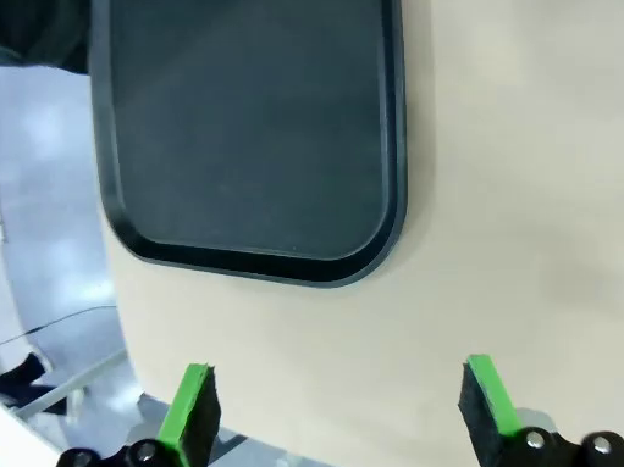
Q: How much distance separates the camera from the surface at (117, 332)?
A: Roughly 1959 mm from the viewpoint.
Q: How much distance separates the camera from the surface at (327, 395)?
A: Roughly 303 mm from the viewpoint.
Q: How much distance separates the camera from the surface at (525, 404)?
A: Roughly 232 mm from the viewpoint.
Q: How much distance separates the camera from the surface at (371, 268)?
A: Roughly 246 mm from the viewpoint.
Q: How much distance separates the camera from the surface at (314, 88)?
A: Roughly 249 mm from the viewpoint.
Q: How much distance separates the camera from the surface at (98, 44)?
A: Roughly 329 mm from the viewpoint.
